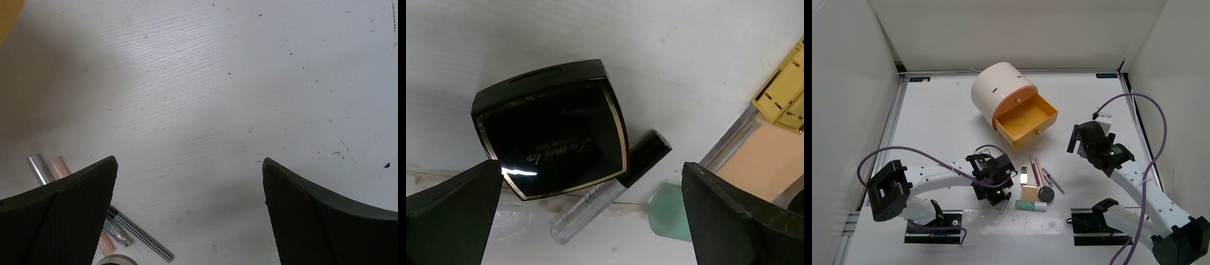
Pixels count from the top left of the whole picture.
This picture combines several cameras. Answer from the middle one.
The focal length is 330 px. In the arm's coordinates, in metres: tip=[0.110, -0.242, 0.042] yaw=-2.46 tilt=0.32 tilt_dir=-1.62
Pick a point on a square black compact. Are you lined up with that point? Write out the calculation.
Square black compact: at (553, 132)
Going straight down, the gripper lands at: (584, 150)
Gap right in the image ~ -0.013 m
Gap up in the image ~ 0.012 m
Image right, in the arm's axes = (cos(yaw), sin(yaw)) = (cos(-2.46), sin(-2.46)) = (-0.777, -0.630)
Image up, in the arm's axes = (-sin(yaw), cos(yaw)) = (0.630, -0.777)
Move = gap right * image right + gap up * image up = -0.013 * (-0.777, -0.630) + 0.012 * (0.630, -0.777) = (0.018, -0.001) m
New position = tip + move = (0.110, -0.242) + (0.018, -0.001) = (0.128, -0.243) m
Distance to move = sqrt(0.018**2 + (-0.001)**2) = 0.018 m
Lined up (within 0.02 m)? 0.018 < 0.02, so yes
